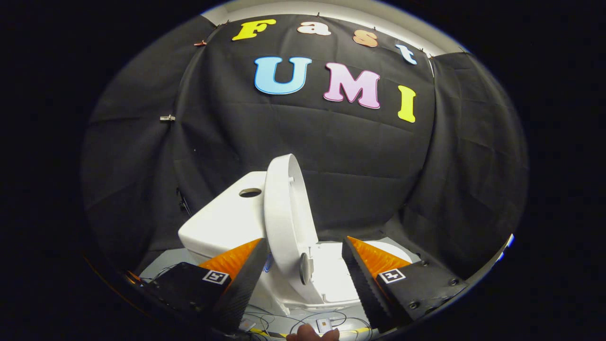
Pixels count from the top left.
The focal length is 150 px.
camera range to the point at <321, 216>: 96 centimeters.
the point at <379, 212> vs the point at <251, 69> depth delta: 39 centimeters.
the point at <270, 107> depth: 71 centimeters.
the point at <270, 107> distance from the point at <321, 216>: 80 centimeters.
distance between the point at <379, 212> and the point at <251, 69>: 136 centimeters.
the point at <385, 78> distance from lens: 70 centimeters.
